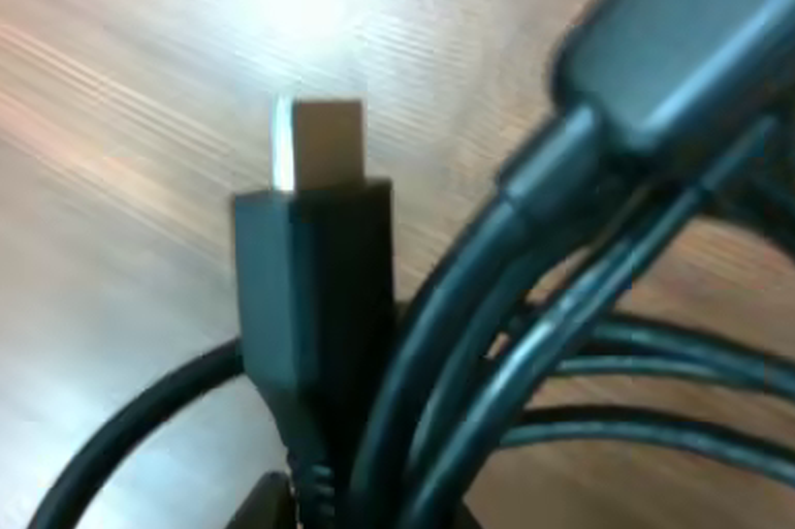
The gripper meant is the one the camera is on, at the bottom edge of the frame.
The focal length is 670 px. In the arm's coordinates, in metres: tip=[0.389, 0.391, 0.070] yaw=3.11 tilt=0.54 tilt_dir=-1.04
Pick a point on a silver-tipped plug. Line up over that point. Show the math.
Silver-tipped plug: at (329, 151)
Going straight down, the gripper lands at: (359, 508)
Offset right in the image ≈ 0.003 m
Offset up in the image ≈ 0.047 m
Image right, in the arm's axes = (cos(yaw), sin(yaw)) = (cos(3.11), sin(3.11)) = (-1.000, 0.032)
Image up, in the arm's axes = (-sin(yaw), cos(yaw)) = (-0.032, -1.000)
Move = offset right · image right + offset up · image up = 0.003 · (-1.000, 0.032) + 0.047 · (-0.032, -1.000) = (-0.005, -0.047) m
Goal = tip + move = (0.389, 0.391) + (-0.005, -0.047) = (0.384, 0.344) m
Distance to move = √((-0.005)² + (-0.047)²) = 0.047 m
Lined up already (within 0.02 m)? 0.047 ≥ 0.02, so no
